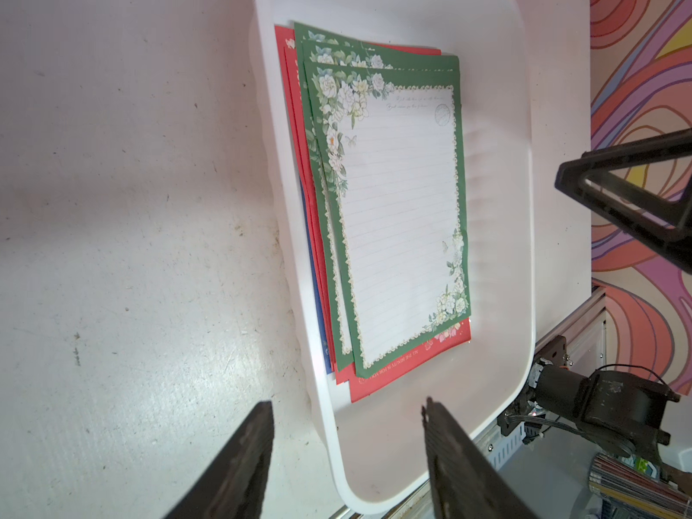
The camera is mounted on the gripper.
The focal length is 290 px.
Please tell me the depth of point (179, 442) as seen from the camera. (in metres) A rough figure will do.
Its depth is about 0.20 metres.

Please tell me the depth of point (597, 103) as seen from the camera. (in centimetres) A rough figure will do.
55 centimetres or so.

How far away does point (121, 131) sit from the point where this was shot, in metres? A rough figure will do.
0.17 metres.

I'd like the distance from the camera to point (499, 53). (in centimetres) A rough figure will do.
It's 28 centimetres away.

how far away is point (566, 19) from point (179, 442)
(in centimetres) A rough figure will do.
Roughly 68 centimetres.

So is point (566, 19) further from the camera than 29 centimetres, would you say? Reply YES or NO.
YES.

